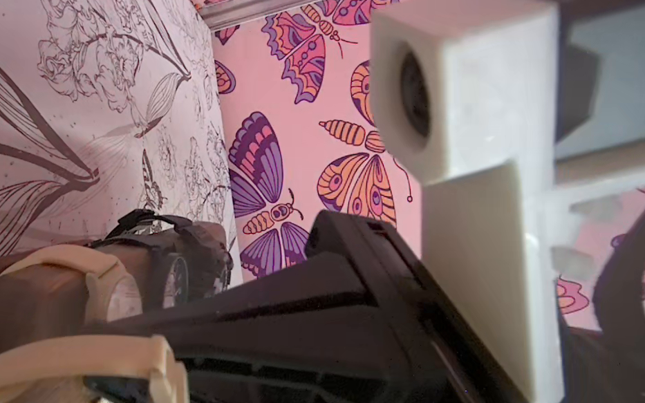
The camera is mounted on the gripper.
Query: What distance separates the surface at x=535, y=338 from the camera? Use cm. Just the number.
Result: 11.7
Query: What distance separates the surface at x=250, y=80 from the camera? Use cm. Just the number.
Result: 81.9
Query: What distance separates the surface at x=314, y=110 from the camera? Use cm. Just the number.
Result: 81.2
Query: What distance separates the surface at x=342, y=191 from the camera? Use cm. Just the number.
Result: 80.5
Query: What distance separates the surface at x=256, y=3 from the camera? Use cm. Just the number.
Result: 79.8
